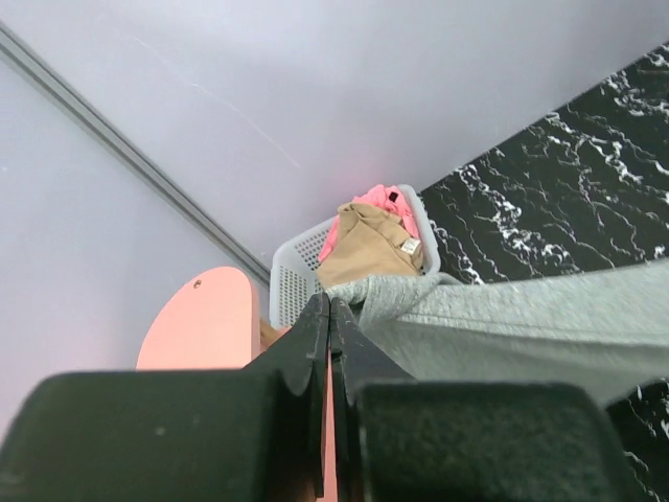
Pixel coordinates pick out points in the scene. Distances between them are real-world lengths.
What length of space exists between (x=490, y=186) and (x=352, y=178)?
0.962 ft

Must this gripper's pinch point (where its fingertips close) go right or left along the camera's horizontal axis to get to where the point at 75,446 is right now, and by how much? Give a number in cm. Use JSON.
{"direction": "left", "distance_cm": 1.8}

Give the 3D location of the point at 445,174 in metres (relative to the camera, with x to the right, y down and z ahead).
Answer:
(0.254, -0.187, 0.943)

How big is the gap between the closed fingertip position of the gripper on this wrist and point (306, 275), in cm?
80.7

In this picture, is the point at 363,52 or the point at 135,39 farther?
the point at 363,52

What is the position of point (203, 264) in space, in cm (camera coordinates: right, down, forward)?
(-26.3, 1.8, 80.8)

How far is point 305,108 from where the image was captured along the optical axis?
76.9cm

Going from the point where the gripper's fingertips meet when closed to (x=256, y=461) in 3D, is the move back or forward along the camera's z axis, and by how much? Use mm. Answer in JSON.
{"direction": "back", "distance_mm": 116}

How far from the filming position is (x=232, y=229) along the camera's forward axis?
2.991ft

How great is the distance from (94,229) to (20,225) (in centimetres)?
10.9

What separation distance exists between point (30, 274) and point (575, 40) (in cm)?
99.8

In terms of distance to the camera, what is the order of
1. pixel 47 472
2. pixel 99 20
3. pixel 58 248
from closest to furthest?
1. pixel 47 472
2. pixel 58 248
3. pixel 99 20

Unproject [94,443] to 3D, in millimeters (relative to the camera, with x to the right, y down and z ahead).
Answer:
(-18, 14, 30)

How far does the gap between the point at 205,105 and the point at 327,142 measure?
0.796 feet

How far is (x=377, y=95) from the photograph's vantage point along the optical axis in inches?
30.91

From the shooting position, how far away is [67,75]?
2.132 ft

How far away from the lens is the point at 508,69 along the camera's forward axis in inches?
31.82

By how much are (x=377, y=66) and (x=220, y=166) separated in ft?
1.17

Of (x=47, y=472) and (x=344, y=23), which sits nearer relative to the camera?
(x=47, y=472)

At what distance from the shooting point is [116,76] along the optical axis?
2.184 ft

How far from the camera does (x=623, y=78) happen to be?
0.84 m

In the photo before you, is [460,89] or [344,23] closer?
[344,23]

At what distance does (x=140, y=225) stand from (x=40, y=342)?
293 mm

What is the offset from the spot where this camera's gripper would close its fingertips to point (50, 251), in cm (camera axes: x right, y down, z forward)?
(-35.3, -2.3, 35.3)

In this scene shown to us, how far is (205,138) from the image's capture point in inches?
30.06

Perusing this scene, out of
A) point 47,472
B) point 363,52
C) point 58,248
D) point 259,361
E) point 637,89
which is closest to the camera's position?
point 47,472

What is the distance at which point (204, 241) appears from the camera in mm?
857
